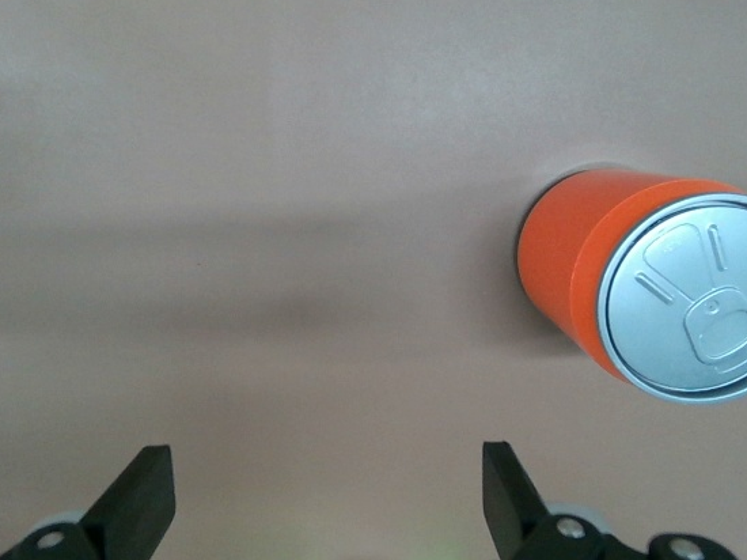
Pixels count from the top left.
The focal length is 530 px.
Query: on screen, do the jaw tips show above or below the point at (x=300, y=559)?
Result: Above
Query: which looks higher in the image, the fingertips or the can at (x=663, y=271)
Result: The can at (x=663, y=271)
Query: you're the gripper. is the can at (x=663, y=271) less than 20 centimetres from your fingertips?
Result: No
